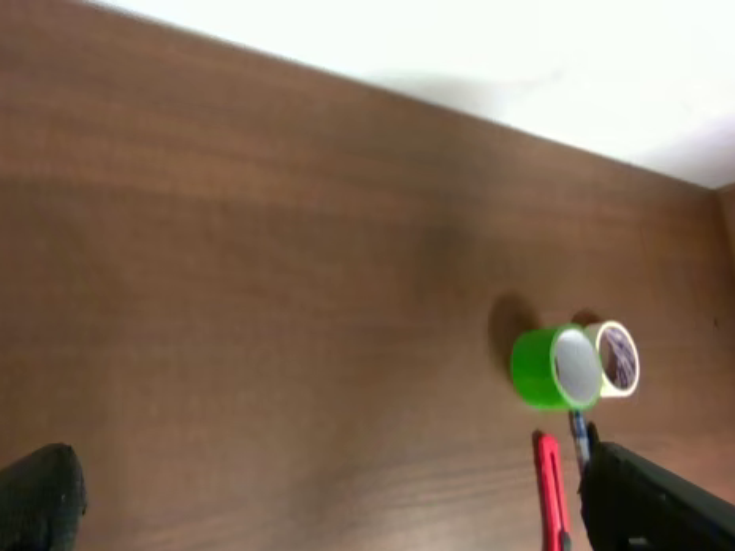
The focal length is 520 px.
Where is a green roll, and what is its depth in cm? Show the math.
Pixel: (555, 358)
Edges: (556, 328), (556, 409)
Apparent size = 409 - 328 = 81 px
Real size ≈ 8.4 cm
Depth = focal length * real size / apparent size = 520 * 8.4 / 81 = 53.9 cm
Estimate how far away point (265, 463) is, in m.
0.39
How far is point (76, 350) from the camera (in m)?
0.34
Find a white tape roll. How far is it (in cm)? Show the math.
Pixel: (609, 333)
Edges: (606, 322), (625, 396)
Apparent size = sqrt((625 - 606)^2 + (396 - 322)^2) = 76 px
Real size ≈ 9.2 cm
Depth = focal length * real size / apparent size = 520 * 9.2 / 76 = 62.9 cm
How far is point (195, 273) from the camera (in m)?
0.39
